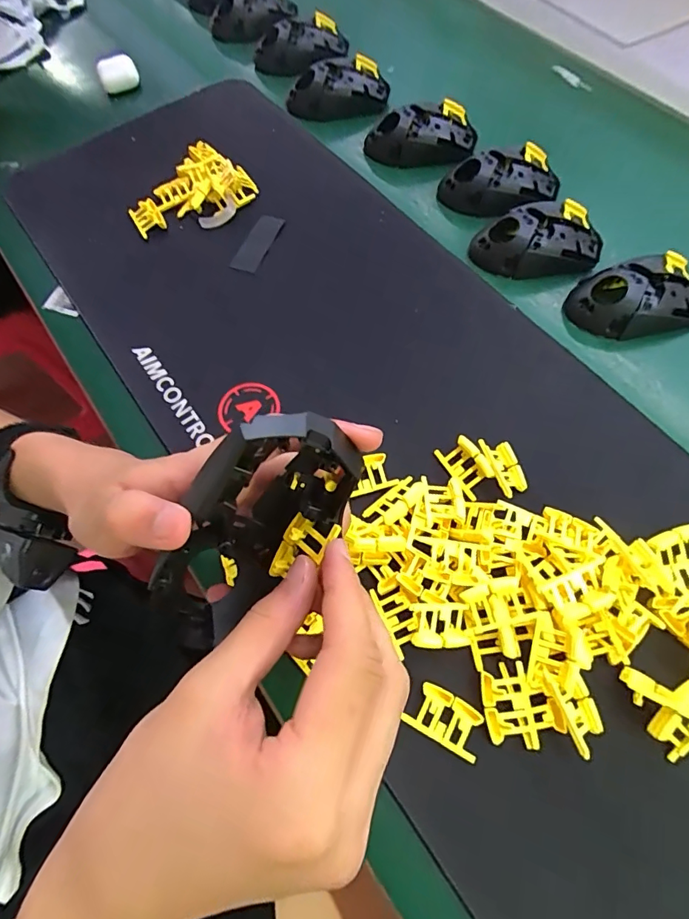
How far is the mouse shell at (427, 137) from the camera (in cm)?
48.0
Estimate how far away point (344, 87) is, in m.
0.492
